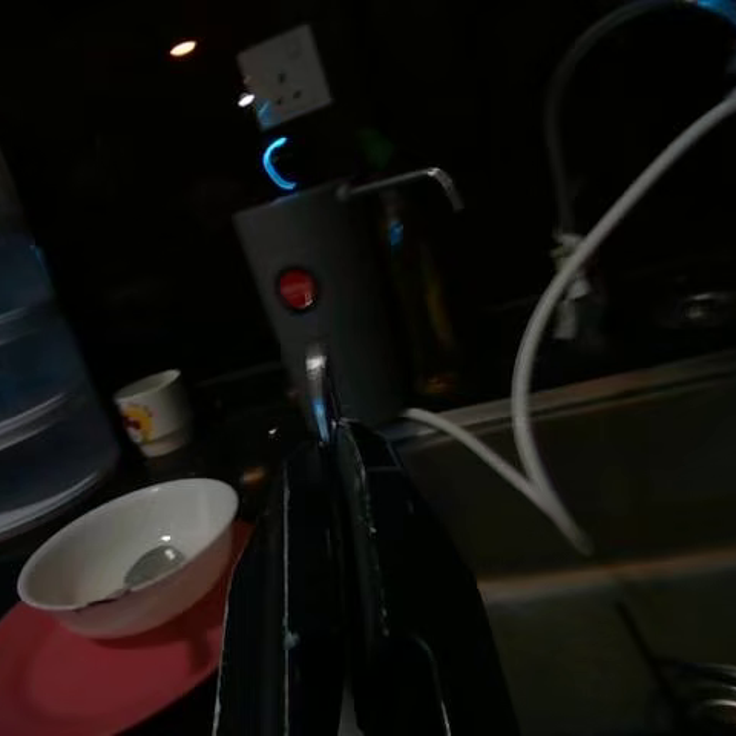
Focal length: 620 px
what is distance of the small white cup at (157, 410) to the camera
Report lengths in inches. Approx. 28.7 in
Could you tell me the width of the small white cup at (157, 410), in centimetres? Approx. 8.0 cm
